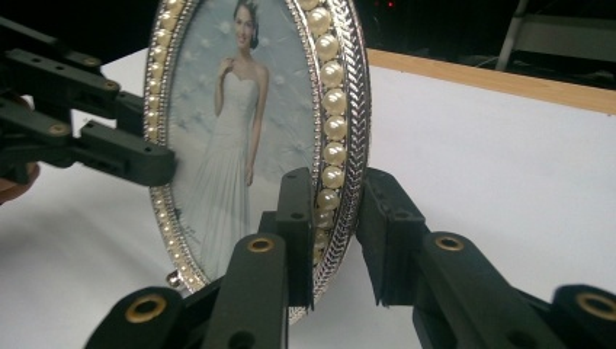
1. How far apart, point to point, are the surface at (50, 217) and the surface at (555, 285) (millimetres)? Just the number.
346
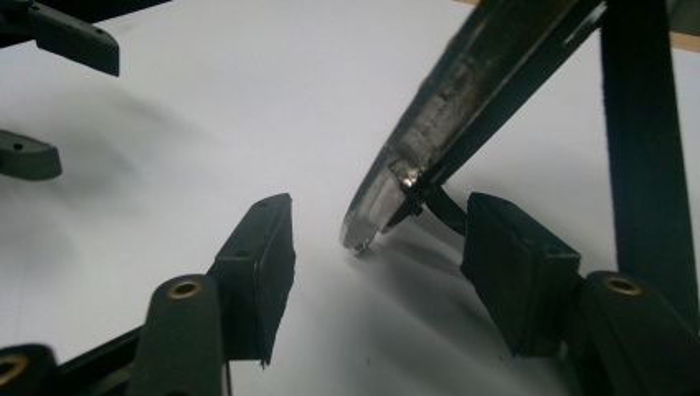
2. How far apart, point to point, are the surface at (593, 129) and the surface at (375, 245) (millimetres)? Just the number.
167
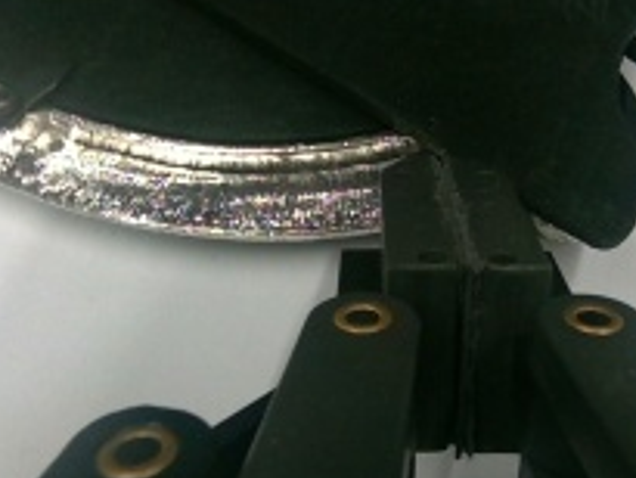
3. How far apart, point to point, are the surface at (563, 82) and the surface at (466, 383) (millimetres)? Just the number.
52
